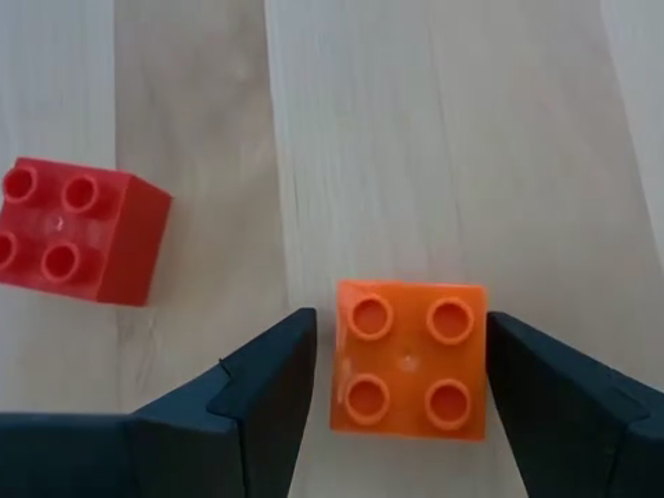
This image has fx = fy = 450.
<question>If only the right half of the picture were kept, would the red block at pixel (71,246) be cropped out?
1. no 2. yes</question>
<answer>2.</answer>
<question>Reading the camera's view from left to right, is the gripper reached before the red block at pixel (71,246)?
1. no 2. yes</question>
<answer>1.</answer>
